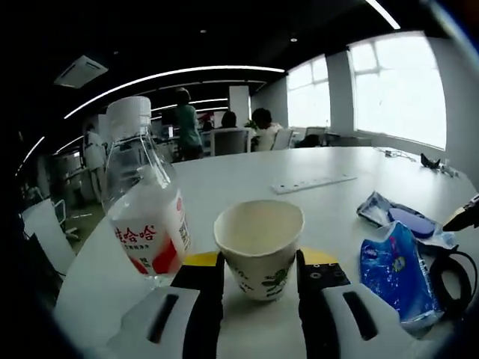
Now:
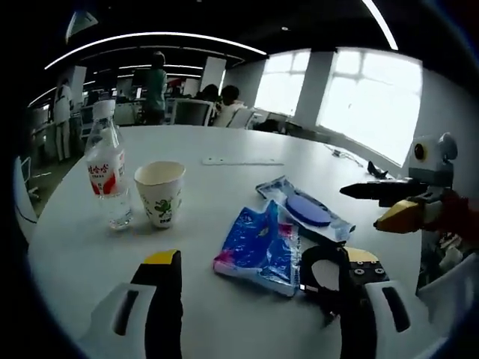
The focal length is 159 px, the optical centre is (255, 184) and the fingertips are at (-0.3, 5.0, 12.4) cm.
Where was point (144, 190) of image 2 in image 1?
[243, 263]
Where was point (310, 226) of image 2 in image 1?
[423, 241]
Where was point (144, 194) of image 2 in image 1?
[238, 267]
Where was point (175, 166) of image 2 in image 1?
[278, 209]
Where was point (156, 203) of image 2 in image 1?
[267, 277]
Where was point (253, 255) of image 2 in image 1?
[400, 301]
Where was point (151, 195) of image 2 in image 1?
[257, 270]
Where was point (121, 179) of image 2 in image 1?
[187, 244]
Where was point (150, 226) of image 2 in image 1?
[246, 302]
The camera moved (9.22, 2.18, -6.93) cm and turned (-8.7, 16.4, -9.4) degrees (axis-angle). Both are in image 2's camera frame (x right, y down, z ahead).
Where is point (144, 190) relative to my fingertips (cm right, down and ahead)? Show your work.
Same point in image 1: (243, 263)
Lens distortion: too large to triangulate
Depth ≈ 15.4 cm
Right of the camera ≈ -13.0 cm
Down from the camera ≈ 0.7 cm
Offset = (right, down, depth) - fingertips = (-13.0, 0.7, 15.4) - (-0.3, 5.0, 12.4) = (-12.7, -4.3, 3.0) cm
Between the fingers? no
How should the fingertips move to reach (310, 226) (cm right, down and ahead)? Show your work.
Same point in image 1: (423, 241)
Lens distortion: too large to triangulate
Depth ≈ 26.6 cm
Right of the camera ≈ 9.9 cm
Down from the camera ≈ 7.6 cm
Offset = (right, down, depth) - fingertips = (9.9, 7.6, 26.6) - (-0.3, 5.0, 12.4) = (10.2, 2.6, 14.2) cm
Between the fingers? no
